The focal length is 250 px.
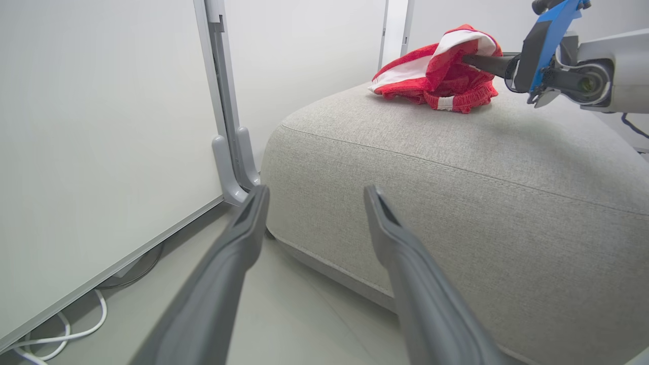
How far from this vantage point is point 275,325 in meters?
0.458

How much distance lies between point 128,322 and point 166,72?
0.483 m

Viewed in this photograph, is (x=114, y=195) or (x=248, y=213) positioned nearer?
(x=248, y=213)

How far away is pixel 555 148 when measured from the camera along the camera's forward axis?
0.279m

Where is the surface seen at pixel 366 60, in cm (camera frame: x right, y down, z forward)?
(21.9, -59.2, 128.3)

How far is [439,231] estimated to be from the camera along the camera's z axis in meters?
0.295

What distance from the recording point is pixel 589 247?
22.5 cm

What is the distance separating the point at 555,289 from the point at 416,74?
31.7cm

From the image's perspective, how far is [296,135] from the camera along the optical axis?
0.400 m

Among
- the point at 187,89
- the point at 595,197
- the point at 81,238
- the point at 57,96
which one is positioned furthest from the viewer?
the point at 187,89

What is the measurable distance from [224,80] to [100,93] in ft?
0.853

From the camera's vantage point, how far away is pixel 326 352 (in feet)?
1.375

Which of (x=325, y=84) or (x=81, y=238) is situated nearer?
(x=81, y=238)

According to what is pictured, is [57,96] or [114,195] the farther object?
[114,195]

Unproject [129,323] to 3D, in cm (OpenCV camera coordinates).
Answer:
(-36.8, 28.3, 45.0)

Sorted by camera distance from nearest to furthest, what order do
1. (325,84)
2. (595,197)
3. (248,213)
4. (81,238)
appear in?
1. (248,213)
2. (595,197)
3. (81,238)
4. (325,84)

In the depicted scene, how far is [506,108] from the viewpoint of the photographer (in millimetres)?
370

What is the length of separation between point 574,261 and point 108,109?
2.168ft

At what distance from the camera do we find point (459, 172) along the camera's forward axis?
282 mm

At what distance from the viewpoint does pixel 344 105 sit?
17.05 inches

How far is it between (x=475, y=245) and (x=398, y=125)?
7.04 inches

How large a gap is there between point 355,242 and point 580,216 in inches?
10.02

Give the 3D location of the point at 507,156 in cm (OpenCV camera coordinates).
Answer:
(20.9, -2.0, 27.9)
